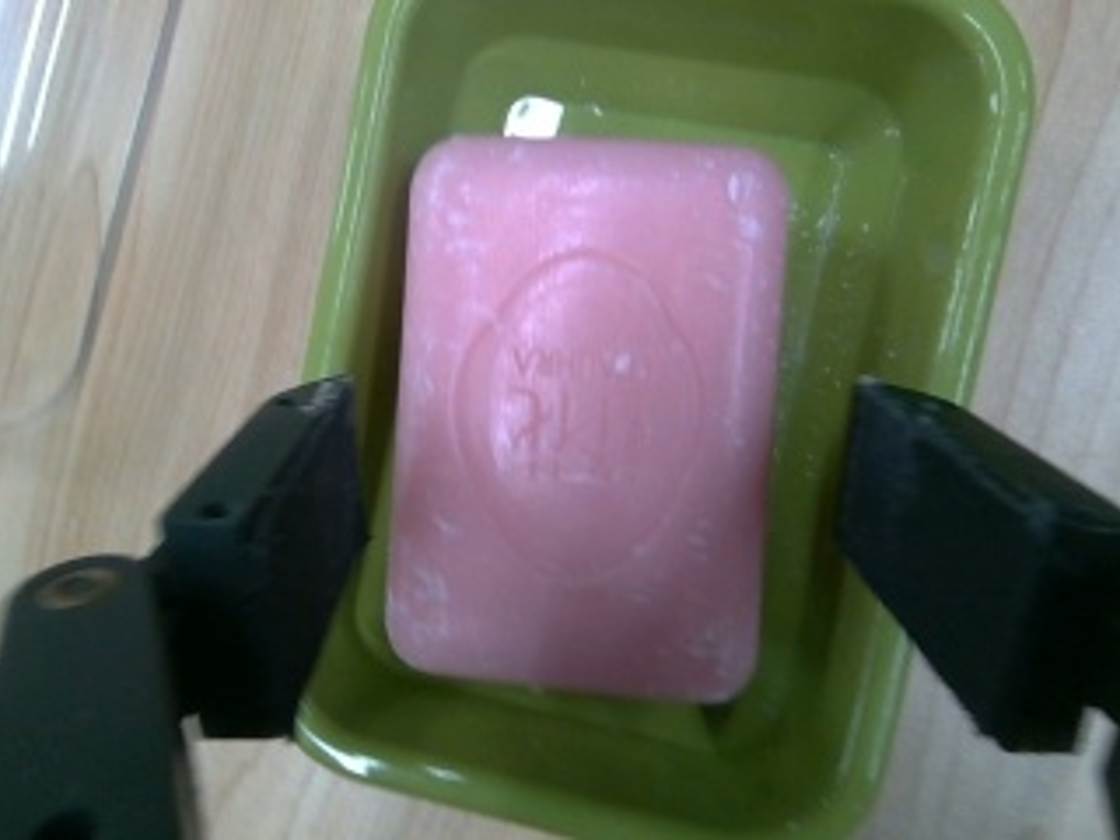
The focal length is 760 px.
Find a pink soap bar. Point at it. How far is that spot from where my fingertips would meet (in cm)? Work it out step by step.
Where the fingertips would meet: at (593, 434), depth ≈ 11.2 cm
Pink soap bar: at (589, 404), depth ≈ 9.7 cm
Forward = object depth − fingertip depth = 9.7 − 11.2 = -1.5 cm
Right of the fingertips ≈ -0.2 cm
Down from the fingertips ≈ -0.4 cm
Straight-line distance = √(forward² + right² + down²) = √((-1.5)² + (-0.2)² + (-0.4)²) = 1.6 cm
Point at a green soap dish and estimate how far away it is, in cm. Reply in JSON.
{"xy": [939, 225], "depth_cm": 10.4}
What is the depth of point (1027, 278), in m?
0.131
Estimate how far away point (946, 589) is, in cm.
7.6
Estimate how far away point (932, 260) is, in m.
0.104
